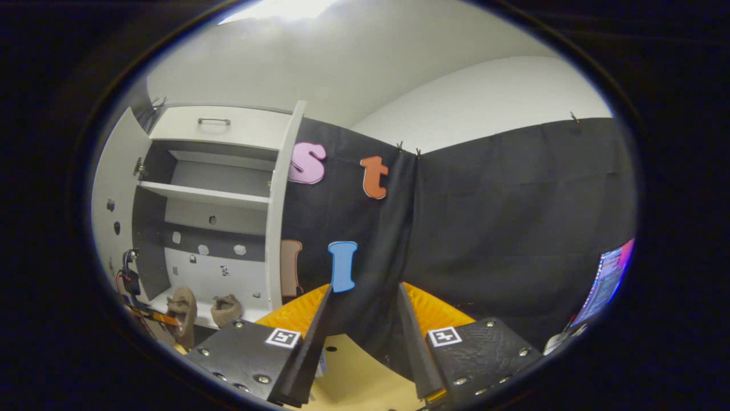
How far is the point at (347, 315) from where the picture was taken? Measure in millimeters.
829 millimeters
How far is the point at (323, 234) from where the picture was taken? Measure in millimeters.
821 millimeters
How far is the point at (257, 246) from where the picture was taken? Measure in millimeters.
647 millimeters
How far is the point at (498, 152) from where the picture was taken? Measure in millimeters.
732 millimeters
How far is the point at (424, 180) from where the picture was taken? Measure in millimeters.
1098 millimeters
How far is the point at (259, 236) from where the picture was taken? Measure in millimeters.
659 millimeters
